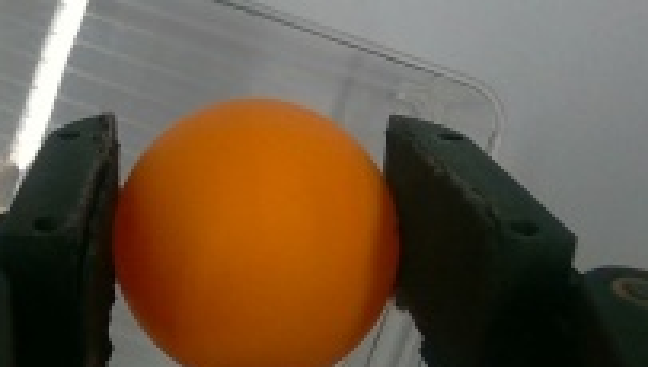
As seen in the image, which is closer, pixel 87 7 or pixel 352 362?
pixel 87 7

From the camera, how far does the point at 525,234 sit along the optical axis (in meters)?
0.070

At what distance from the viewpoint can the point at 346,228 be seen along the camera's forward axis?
3.20 inches

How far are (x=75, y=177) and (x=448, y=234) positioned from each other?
0.137ft

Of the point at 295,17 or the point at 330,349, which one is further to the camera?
the point at 295,17

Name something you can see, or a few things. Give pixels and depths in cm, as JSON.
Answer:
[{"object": "orange ball", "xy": [253, 237], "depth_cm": 7.8}]

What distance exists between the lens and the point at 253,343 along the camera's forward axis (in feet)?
0.261

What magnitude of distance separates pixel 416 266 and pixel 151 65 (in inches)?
6.81

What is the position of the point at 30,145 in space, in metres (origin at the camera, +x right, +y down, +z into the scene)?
(-0.107, -0.013, 0.238)

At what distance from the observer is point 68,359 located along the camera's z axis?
2.71 inches

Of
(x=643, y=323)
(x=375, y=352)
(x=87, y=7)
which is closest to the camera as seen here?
(x=643, y=323)

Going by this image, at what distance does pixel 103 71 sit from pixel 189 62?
0.103 ft

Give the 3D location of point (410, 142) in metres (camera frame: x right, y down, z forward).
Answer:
(0.010, -0.005, 0.089)

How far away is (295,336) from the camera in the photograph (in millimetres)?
80

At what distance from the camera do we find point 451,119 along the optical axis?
242 mm

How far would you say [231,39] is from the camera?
0.235 m

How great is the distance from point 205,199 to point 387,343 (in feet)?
0.609

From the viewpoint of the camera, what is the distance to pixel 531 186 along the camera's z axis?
0.247 meters
